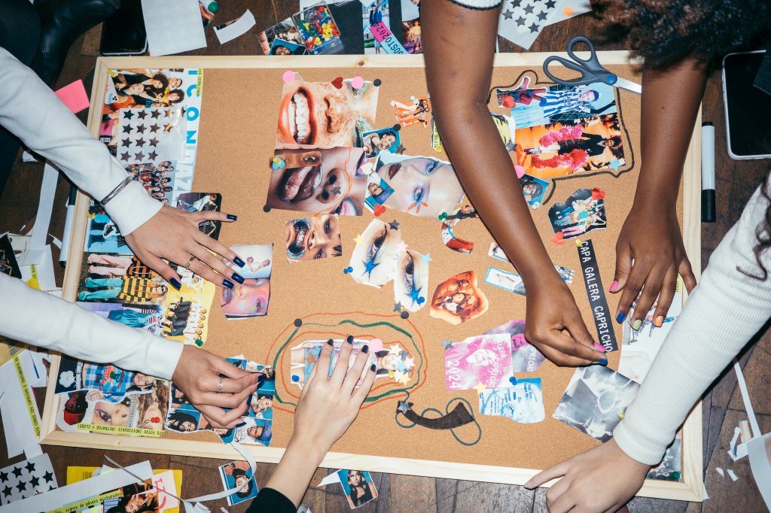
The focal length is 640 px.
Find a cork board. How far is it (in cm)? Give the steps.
Location: (371, 307)
Edges: (93, 126), (699, 431)
Span in the image = sqrt((699 - 93)**2 + (431 - 126)**2) = 678 px
Actual span ~ 95.7 cm
Depth = focal length * actual span / span in the image = 640 * 95.7 / 678 = 90.3 cm
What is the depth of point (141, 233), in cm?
94.2
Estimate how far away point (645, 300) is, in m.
0.856
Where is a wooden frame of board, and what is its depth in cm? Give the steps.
Location: (345, 458)
Edges: (72, 246), (697, 408)
Span in the image = sqrt((697 - 72)**2 + (408 - 246)**2) = 646 px
Actual span ~ 90.5 cm
Depth = focal length * actual span / span in the image = 640 * 90.5 / 646 = 89.7 cm
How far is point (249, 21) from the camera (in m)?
1.083
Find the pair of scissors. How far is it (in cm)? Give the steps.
Location: (587, 68)
Edges: (549, 56), (641, 88)
Span in the image = sqrt((641 - 549)**2 + (88 - 56)**2) = 97 px
Actual span ~ 14.2 cm
Depth = focal length * actual span / span in the image = 640 * 14.2 / 97 = 93.7 cm
